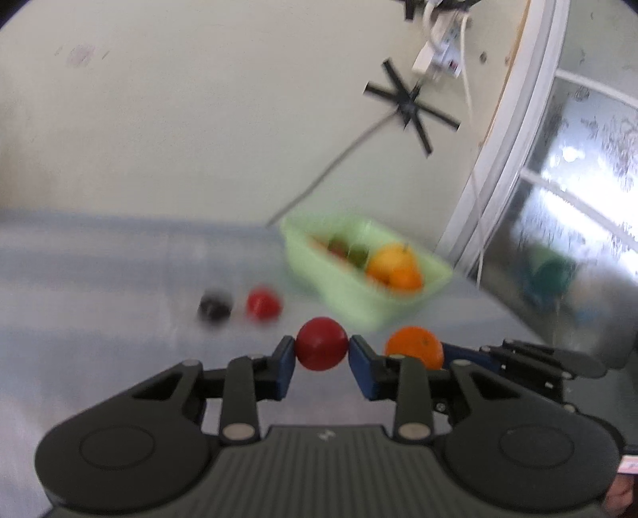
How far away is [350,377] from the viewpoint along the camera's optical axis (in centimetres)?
22.1

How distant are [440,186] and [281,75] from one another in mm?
391

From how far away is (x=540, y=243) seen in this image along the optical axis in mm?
503

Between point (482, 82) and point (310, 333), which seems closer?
point (310, 333)

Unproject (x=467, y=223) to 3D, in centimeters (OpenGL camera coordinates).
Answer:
(32.1, 11.4, -61.6)

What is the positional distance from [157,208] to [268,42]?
27.2cm

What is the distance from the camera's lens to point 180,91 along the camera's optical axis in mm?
286

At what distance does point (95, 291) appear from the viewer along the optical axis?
19.6 cm

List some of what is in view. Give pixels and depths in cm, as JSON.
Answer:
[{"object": "striped desk", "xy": [99, 278], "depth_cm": 21.2}, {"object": "red fruit", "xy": [321, 344], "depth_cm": 14.8}]

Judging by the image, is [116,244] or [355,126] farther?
[355,126]

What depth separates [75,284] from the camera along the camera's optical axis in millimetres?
192

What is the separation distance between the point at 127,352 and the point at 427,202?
578 millimetres

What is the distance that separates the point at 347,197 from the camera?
1.609 feet

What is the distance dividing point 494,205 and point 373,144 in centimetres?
33.3

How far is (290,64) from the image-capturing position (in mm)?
324

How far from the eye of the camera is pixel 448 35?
1.077 ft

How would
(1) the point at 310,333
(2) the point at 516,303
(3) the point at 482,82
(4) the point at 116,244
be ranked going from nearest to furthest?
(1) the point at 310,333 → (4) the point at 116,244 → (3) the point at 482,82 → (2) the point at 516,303

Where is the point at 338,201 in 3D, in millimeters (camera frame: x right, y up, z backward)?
(20, 121, -488)
